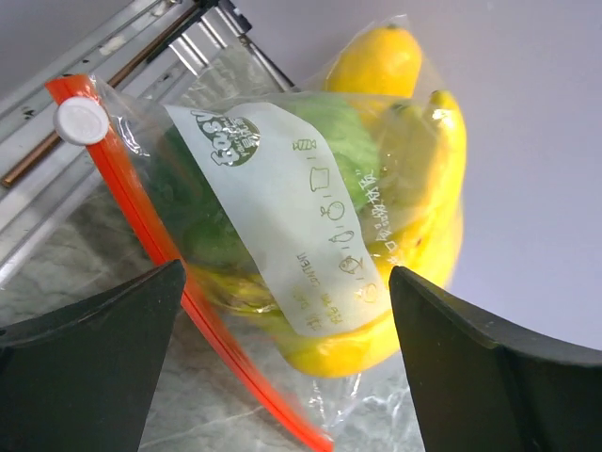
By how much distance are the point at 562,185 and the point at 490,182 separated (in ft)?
0.190

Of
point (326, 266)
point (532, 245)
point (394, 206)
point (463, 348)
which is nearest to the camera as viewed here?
point (463, 348)

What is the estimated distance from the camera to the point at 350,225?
0.168 m

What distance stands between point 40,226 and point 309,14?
0.784 feet

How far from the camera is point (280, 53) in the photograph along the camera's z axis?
0.319 metres

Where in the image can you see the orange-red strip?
(151, 236)

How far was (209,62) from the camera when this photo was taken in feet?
0.860

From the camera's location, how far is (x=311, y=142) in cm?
15.9

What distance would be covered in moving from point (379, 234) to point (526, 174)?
22.3 centimetres

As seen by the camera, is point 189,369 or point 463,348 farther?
point 189,369

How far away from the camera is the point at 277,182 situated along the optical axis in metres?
0.154

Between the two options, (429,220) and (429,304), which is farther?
(429,220)

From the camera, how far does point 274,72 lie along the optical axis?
32.3 centimetres

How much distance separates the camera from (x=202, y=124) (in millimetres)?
146

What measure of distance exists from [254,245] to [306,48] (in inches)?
8.66

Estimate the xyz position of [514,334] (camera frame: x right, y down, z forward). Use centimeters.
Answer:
(4.8, 2.4, 8.1)

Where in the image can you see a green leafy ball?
(331, 141)

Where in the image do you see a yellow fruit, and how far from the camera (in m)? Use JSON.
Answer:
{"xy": [376, 61], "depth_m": 0.247}

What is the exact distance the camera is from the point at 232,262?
0.545 feet

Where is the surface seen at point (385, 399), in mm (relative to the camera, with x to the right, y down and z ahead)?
(80, 159, 341)
